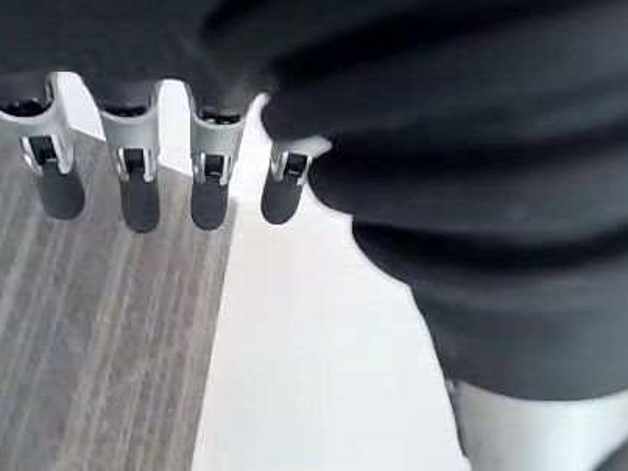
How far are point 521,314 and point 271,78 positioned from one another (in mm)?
53

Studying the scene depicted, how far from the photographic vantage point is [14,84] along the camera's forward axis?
9.2cm

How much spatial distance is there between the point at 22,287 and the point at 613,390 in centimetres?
63.5

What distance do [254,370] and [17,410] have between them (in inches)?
11.33

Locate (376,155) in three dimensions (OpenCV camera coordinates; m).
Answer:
(0.009, -0.012, 0.070)

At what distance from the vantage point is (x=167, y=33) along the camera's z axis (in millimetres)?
70

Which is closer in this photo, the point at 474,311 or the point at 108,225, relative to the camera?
the point at 474,311

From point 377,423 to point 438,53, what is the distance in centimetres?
37.1

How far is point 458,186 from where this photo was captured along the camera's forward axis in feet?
0.211

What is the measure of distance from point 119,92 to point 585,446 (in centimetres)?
12.2

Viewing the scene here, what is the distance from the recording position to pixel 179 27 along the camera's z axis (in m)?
0.069

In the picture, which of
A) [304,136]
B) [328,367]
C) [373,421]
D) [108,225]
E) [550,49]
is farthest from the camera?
[108,225]

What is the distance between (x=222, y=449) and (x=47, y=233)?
36.5 centimetres

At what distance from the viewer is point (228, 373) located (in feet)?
2.038

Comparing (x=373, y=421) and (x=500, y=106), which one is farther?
(x=373, y=421)

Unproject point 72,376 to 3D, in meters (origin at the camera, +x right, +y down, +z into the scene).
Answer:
(-0.308, 0.179, 0.561)

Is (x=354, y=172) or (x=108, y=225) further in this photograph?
(x=108, y=225)

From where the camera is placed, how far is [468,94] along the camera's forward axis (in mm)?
58

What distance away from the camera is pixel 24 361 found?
53.6cm

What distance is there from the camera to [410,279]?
3.17 inches

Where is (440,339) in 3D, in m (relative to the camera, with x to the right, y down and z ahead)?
(0.024, 0.020, 0.095)

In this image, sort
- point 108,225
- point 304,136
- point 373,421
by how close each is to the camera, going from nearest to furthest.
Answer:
point 304,136
point 373,421
point 108,225

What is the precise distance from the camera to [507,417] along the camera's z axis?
9.5 cm
